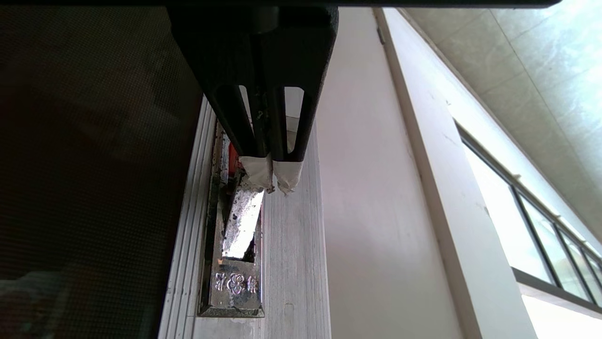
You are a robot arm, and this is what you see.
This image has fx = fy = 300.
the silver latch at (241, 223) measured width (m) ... 0.012
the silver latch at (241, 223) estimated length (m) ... 0.031
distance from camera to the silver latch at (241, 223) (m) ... 0.135
